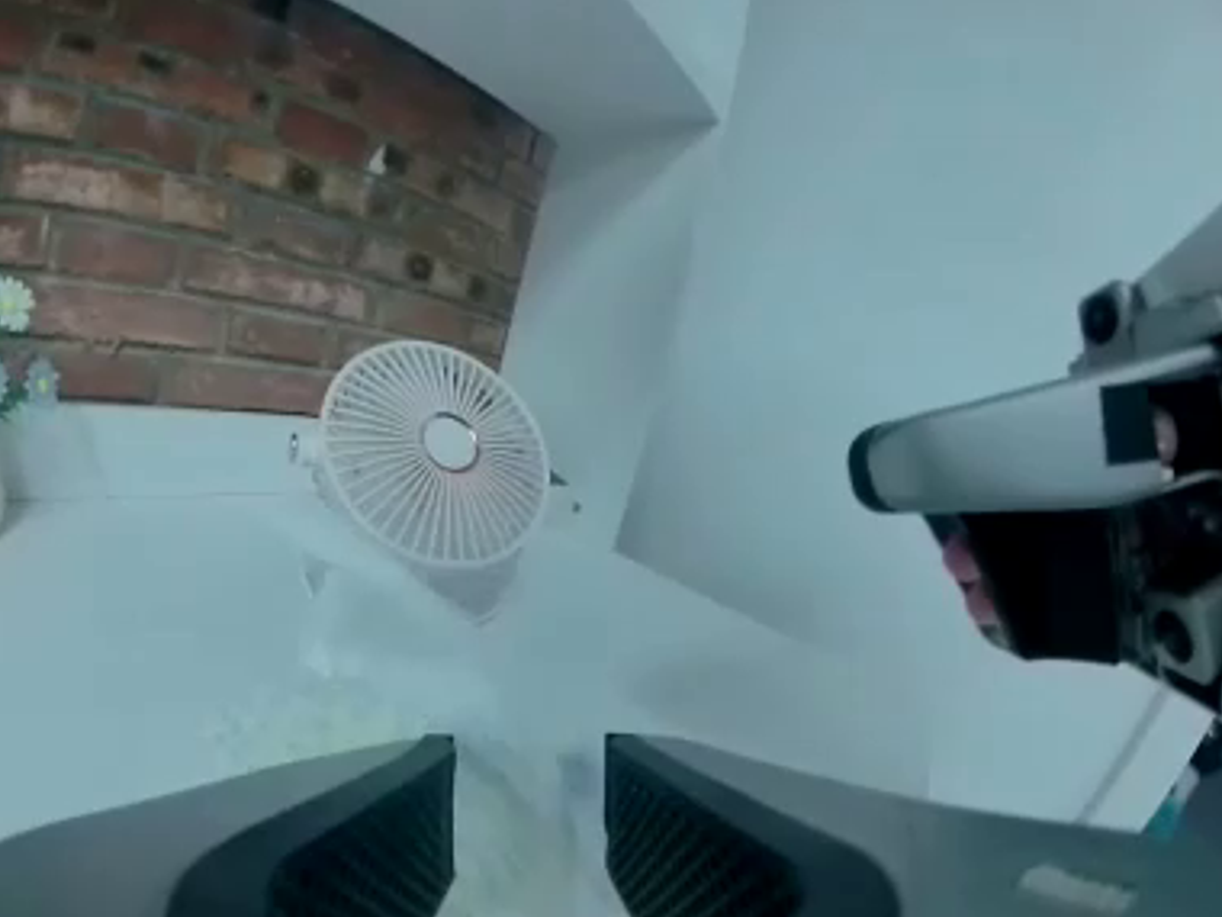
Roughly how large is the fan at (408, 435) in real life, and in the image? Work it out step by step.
Real size ≈ 14.3 cm
Opposite edges: (339, 377), (526, 534)
Size in the image = sqrt((526 - 339)^2 + (534 - 377)^2) = 244 px
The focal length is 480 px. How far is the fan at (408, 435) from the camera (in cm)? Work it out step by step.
Distance from the camera = focal length * real size / size in the image = 480 * 14.3 / 244 = 28.1 cm
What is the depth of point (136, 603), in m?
0.24
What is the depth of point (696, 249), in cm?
48.2
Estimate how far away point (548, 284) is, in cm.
60.3
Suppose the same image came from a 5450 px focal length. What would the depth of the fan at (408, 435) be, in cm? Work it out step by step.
Distance from the camera = focal length * real size / size in the image = 5450 * 14.3 / 244 = 319.4 cm
